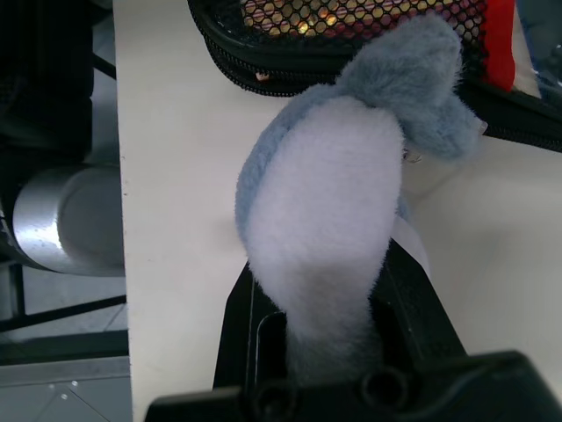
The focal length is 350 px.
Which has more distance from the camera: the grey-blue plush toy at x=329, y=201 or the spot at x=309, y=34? the spot at x=309, y=34
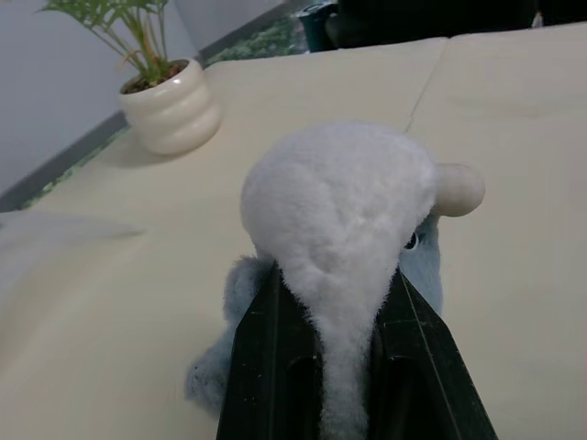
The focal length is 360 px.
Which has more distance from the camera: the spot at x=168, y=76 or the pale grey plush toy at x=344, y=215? the spot at x=168, y=76
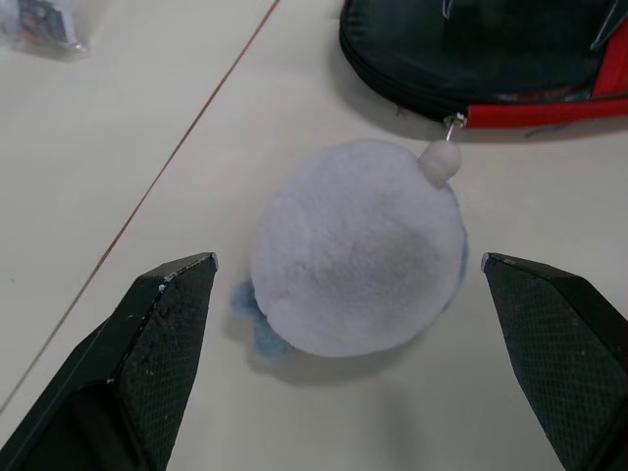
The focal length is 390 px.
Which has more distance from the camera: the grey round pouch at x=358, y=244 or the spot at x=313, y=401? the spot at x=313, y=401
